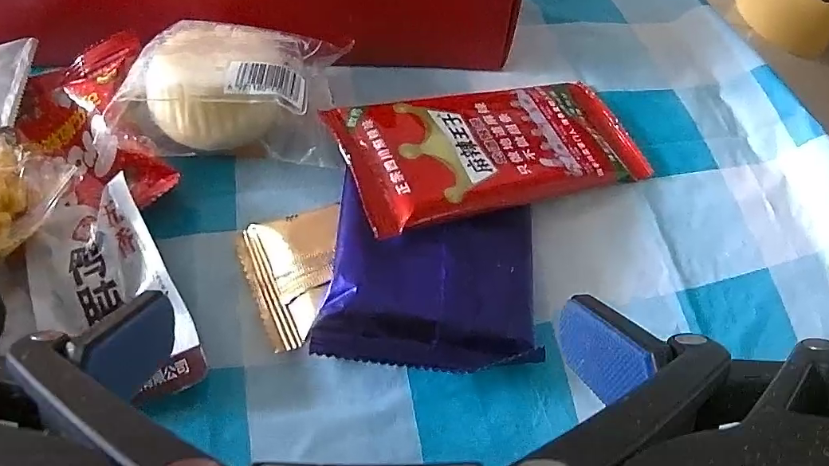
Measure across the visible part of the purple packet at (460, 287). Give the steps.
True size ≈ 6.9 cm
Edge pixels: (334, 264), (530, 300)
Apparent size = √((530 − 334)² + (300 − 264)²) = 199 px
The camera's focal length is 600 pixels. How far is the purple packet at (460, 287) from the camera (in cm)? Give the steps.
Distance from the camera = focal length × true size ÷ apparent size = 600 × 6.9 ÷ 199 = 20.8 cm
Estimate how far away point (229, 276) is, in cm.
21.8
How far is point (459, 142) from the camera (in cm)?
22.7
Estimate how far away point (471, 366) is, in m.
0.186
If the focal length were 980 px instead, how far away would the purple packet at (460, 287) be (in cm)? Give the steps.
Distance from the camera = focal length × true size ÷ apparent size = 980 × 6.9 ÷ 199 = 34.0 cm
